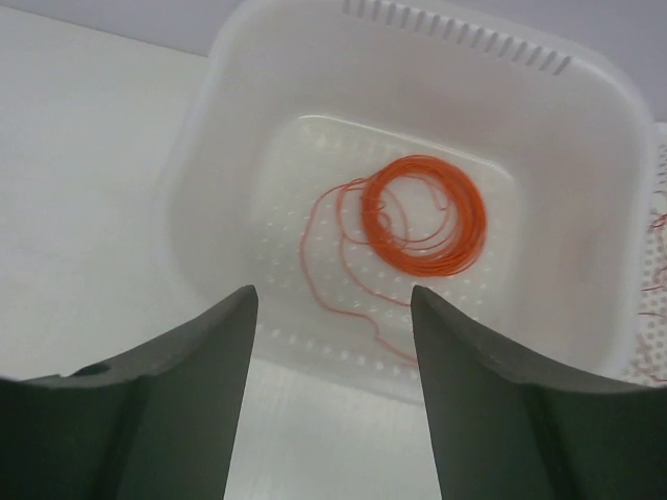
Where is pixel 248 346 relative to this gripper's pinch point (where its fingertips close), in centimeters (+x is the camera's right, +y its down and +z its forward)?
(-2.8, 1.3, -1.3)

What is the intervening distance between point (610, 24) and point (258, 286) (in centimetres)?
36.8

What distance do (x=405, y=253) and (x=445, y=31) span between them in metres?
0.20

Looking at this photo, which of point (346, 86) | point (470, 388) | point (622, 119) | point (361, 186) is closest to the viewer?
point (470, 388)

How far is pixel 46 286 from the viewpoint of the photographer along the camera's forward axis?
40.3cm

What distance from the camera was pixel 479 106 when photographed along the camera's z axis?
387 mm

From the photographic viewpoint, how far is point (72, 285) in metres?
0.40

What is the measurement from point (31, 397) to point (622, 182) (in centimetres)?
38.7

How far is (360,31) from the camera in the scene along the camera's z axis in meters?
0.34

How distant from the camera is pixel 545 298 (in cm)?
37.0

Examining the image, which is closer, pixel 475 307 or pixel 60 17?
pixel 475 307

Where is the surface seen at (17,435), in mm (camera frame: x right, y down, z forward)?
(-34, 20, 44)

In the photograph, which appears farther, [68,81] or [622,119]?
[68,81]

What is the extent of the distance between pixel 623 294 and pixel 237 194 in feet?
1.09

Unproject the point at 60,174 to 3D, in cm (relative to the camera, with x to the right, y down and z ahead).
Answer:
(-29.0, -8.6, 42.6)

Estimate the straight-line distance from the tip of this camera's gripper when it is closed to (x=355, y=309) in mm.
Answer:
266

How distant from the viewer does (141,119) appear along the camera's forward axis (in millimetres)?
442

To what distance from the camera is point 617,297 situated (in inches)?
11.65

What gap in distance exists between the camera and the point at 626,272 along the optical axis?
0.30 meters

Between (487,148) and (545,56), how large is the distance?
0.402 feet

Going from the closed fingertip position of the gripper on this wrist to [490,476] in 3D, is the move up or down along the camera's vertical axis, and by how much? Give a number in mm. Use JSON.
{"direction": "down", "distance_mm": 24}

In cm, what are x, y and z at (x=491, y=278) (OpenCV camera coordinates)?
(16.3, 2.4, 42.3)

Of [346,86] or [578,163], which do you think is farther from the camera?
[346,86]

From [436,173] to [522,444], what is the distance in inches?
16.15

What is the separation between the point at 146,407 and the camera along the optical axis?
65 millimetres

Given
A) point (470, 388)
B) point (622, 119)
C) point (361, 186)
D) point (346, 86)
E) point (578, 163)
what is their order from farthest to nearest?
point (361, 186) → point (346, 86) → point (578, 163) → point (622, 119) → point (470, 388)

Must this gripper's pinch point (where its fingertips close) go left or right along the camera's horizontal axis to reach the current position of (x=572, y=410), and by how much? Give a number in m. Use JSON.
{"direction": "right", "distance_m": 0.031}
